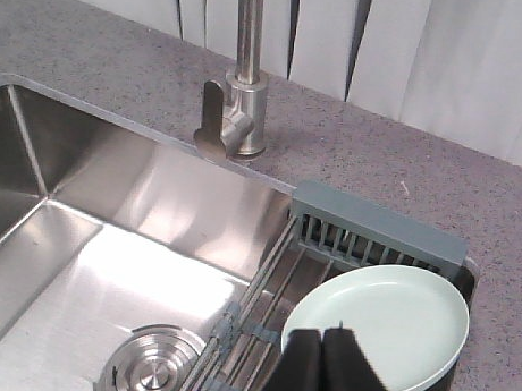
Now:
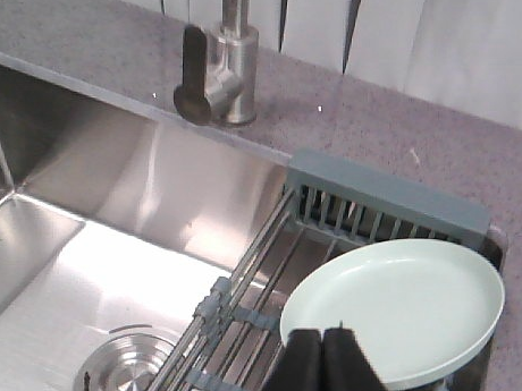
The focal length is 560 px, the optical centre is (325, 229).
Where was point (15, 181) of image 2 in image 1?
[47, 190]
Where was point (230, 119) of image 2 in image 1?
[242, 152]
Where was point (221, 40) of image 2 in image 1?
[236, 87]
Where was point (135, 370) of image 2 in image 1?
[156, 365]
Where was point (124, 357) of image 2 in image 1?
[146, 354]
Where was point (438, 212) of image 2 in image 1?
[420, 244]
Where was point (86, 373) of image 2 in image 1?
[114, 367]
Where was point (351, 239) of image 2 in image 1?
[346, 260]
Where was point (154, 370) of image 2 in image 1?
[173, 366]
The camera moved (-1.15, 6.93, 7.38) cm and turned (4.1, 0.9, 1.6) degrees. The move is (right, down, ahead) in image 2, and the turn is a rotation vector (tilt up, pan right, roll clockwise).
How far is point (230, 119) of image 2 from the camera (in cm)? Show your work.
Match in image 1: (242, 152)
Lens distortion: small
Without the rotation = (242, 152) rotated by (-4.1, -0.9, -1.6) degrees = (232, 195)
Shift in y = 195 - 119 = 76 px
Pixels from centre = 195 - 229 = -34 px
Depth = (focal length × move down - pixels from centre × move ahead) / shift = (560 × 6.93 - (-34) × 7.38) / 76 = (3880.8 - (-250.92)) / 76 = 4131.72 / 76 = 54.4 cm
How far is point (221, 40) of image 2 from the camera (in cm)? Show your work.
Match in image 1: (236, 87)
Lens distortion: small
Without the rotation = (236, 87) rotated by (-4.1, -0.9, -1.6) degrees = (225, 131)
Shift in y = 131 - 40 = 91 px
Pixels from centre = 131 - 229 = -98 px
Depth = (focal length × move down - pixels from centre × move ahead) / shift = (560 × 6.93 - (-98) × 7.38) / 91 = (3880.8 - (-723.24)) / 91 = 4604.04 / 91 = 50.6 cm
